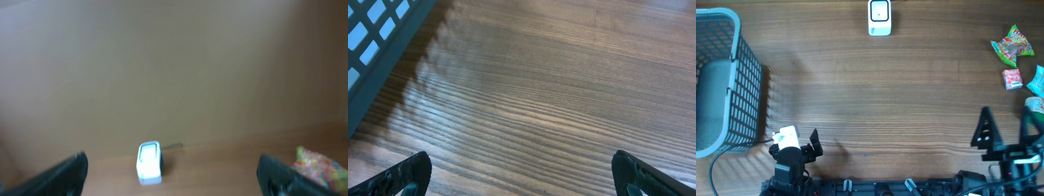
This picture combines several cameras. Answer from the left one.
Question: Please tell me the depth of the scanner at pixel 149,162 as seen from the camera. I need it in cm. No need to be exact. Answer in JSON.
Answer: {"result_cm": 67}

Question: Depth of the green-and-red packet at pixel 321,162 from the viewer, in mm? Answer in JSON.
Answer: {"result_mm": 515}

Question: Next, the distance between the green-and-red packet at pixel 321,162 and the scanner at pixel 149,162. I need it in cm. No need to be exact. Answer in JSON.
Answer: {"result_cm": 55}

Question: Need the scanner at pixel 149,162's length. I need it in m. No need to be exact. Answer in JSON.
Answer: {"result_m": 0.17}

